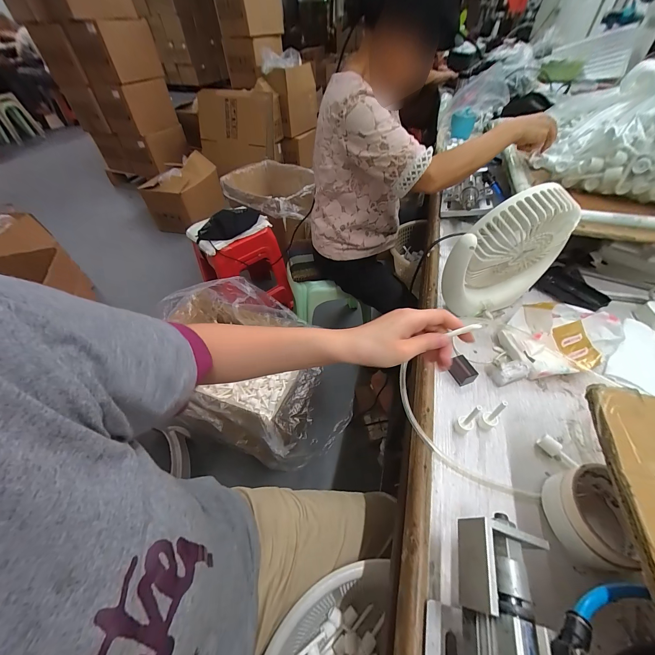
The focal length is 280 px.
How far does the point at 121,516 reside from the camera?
16.5 centimetres

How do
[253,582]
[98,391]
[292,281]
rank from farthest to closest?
[292,281], [253,582], [98,391]

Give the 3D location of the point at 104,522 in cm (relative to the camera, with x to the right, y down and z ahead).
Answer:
(-12.1, 10.6, 15.4)

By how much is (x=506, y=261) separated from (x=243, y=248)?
3.331ft

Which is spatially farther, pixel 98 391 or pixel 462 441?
pixel 462 441

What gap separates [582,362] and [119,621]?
21.99 inches

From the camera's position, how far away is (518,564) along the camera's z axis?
230mm

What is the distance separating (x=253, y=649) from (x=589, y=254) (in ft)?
2.918

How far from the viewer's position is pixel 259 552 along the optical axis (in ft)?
1.298

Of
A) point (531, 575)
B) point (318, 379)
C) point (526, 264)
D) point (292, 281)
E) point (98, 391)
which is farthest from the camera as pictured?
point (292, 281)

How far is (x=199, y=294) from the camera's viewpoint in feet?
3.161

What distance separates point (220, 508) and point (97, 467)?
256mm

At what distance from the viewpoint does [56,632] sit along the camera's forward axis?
0.134 metres

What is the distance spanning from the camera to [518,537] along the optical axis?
0.237 metres

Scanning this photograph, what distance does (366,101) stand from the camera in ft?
1.918

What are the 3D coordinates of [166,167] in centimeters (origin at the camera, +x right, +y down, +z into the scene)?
(-130.8, -130.2, 229.7)

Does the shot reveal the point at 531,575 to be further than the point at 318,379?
No

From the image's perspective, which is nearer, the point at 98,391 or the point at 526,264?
the point at 98,391

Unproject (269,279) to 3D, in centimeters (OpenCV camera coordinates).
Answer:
(-36.8, -30.5, 178.5)

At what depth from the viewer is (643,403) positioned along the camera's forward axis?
259 millimetres

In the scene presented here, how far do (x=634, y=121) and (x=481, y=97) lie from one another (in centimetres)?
89.0

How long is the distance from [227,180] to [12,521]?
5.924 feet

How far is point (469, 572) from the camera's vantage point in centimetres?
23.4
